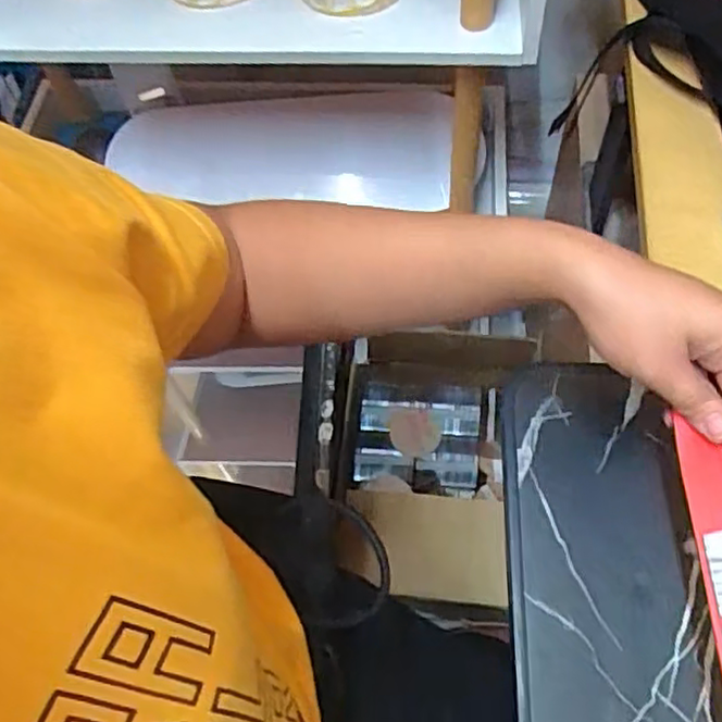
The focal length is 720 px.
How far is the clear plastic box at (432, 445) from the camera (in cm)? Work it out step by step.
Edge pixels: (353, 446), (496, 445)
True size ≈ 21.0 cm
Size in the image = √((496 − 353)² + (446 − 445)²) = 143 px
Depth = focal length × true size ÷ size in the image = 720 × 21.0 ÷ 143 = 105.7 cm
